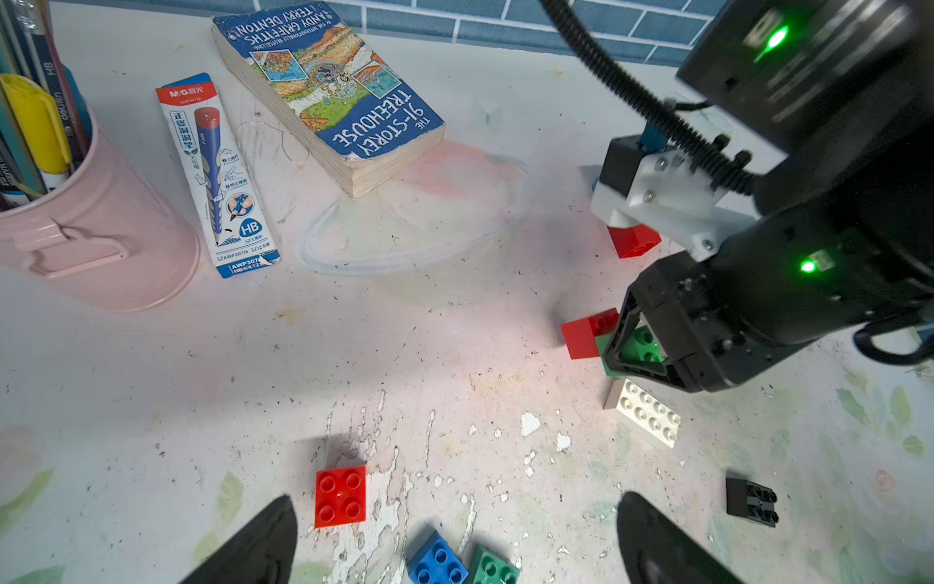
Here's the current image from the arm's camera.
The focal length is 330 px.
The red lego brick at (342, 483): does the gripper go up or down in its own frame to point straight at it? Down
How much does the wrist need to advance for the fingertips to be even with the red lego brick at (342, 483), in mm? 85 mm
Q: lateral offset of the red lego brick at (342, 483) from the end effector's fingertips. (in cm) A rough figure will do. Left: 8 cm
